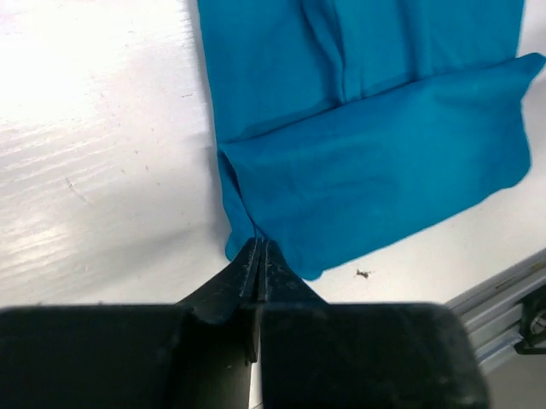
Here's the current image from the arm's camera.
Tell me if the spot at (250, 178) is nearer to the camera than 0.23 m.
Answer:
Yes.
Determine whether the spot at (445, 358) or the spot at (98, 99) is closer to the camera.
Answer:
spot at (445, 358)
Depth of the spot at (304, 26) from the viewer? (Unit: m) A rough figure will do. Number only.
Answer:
0.16
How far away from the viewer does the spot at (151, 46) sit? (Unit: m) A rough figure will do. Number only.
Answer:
0.14
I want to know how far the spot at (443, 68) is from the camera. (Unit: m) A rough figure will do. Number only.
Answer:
0.19
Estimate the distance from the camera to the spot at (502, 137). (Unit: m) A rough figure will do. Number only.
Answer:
0.22
